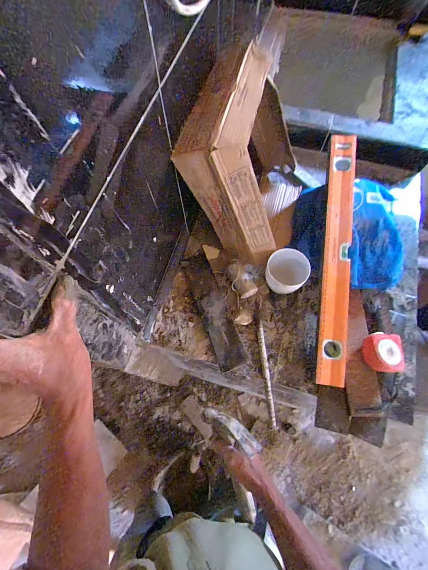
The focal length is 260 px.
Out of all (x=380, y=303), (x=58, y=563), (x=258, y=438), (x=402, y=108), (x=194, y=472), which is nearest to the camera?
(x=58, y=563)

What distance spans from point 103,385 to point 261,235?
44.91 inches

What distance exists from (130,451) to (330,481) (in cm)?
92.6

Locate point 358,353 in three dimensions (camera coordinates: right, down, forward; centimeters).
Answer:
(31.5, 15.0, 57.7)

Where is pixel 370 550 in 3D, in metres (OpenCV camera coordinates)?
(0.646, 1.096, 1.054)

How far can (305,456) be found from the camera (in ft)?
3.940

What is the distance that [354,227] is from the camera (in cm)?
64.8

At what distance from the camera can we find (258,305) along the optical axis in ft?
2.138

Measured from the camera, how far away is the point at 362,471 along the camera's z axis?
119.3cm

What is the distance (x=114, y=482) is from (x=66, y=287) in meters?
1.273

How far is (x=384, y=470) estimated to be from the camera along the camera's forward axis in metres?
1.199

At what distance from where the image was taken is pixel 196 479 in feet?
3.377

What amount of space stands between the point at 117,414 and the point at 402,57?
183.5 cm

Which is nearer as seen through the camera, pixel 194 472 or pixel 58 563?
pixel 58 563

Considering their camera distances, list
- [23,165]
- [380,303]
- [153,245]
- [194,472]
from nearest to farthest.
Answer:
1. [23,165]
2. [153,245]
3. [380,303]
4. [194,472]

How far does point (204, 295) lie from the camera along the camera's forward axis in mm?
654

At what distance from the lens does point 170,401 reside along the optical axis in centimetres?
125.8

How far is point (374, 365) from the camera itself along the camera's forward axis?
22.32 inches

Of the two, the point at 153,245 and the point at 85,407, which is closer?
the point at 85,407

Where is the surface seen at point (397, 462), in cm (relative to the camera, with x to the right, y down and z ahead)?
(84.7, 82.0, 120.3)

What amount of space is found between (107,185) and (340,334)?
53.2 centimetres

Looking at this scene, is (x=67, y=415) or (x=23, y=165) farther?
(x=67, y=415)

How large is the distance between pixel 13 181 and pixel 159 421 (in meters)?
1.267
